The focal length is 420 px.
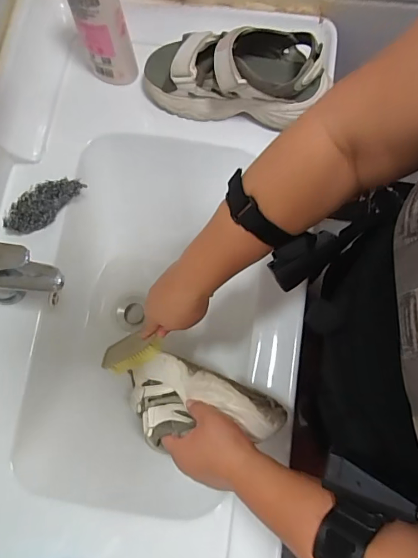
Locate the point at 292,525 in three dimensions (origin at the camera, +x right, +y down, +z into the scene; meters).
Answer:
(0.068, 0.202, 0.348)

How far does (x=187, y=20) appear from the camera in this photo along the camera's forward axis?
0.62 m

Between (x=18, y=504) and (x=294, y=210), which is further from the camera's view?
(x=18, y=504)

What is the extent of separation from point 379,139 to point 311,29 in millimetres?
402

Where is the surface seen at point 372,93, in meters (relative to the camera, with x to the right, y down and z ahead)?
(0.118, -0.133, 0.305)

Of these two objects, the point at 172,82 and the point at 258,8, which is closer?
the point at 172,82

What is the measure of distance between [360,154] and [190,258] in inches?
7.21

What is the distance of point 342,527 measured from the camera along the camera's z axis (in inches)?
12.77

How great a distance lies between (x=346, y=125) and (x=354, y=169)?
38 millimetres

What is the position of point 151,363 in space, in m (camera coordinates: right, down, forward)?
(-0.076, 0.111, 0.551)

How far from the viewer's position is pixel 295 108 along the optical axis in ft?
1.83

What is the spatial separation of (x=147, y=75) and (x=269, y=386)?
454mm

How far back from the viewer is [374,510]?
322 mm

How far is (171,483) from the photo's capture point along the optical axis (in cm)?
55.1

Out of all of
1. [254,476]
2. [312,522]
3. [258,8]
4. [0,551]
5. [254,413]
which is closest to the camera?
[312,522]

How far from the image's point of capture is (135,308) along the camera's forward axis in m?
0.68

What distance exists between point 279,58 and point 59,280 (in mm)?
410

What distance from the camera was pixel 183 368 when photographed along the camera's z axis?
513 mm

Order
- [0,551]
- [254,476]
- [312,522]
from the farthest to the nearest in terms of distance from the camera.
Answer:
[0,551] > [254,476] > [312,522]

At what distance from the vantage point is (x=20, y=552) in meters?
0.52

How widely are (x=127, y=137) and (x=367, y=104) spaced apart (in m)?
0.38

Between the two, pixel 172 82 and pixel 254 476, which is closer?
pixel 254 476

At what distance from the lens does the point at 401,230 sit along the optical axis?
294mm
